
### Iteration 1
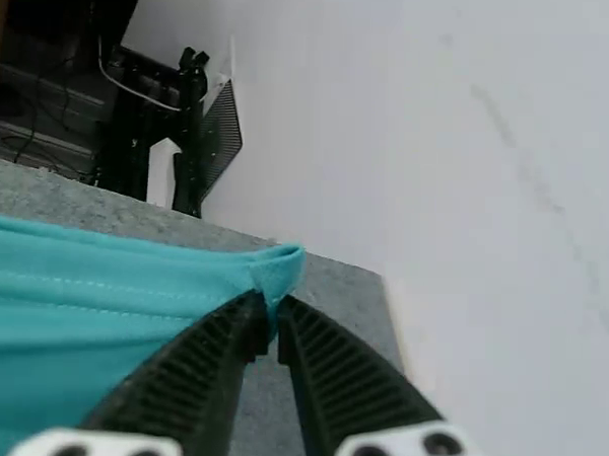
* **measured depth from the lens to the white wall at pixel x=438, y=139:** 51 centimetres
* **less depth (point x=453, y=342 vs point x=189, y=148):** point x=453, y=342

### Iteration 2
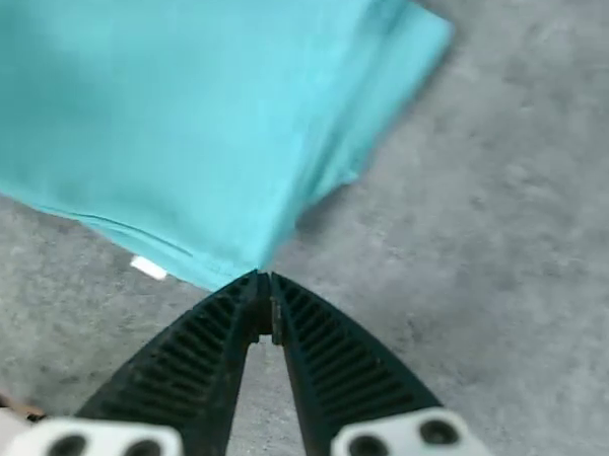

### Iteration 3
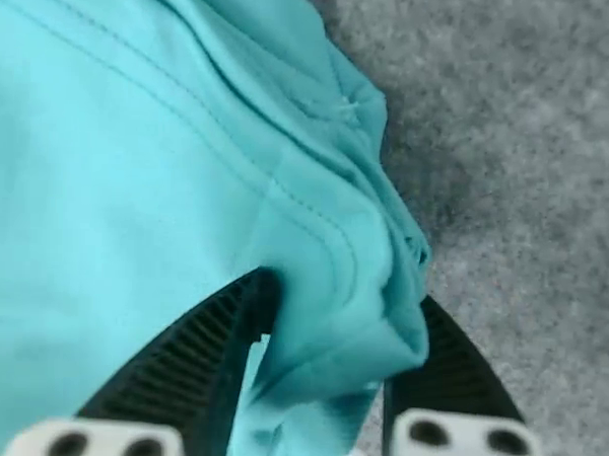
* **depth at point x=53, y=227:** 13 centimetres
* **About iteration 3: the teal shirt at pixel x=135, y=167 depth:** 12 centimetres
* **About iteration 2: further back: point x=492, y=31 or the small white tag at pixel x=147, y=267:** the small white tag at pixel x=147, y=267
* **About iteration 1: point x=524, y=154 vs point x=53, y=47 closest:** point x=524, y=154
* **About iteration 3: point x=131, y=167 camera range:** 12 centimetres
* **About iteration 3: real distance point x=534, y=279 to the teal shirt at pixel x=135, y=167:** 11 centimetres
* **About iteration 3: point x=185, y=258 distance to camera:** 12 centimetres
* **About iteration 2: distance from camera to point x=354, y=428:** 8 centimetres
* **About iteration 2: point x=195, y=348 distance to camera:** 10 centimetres
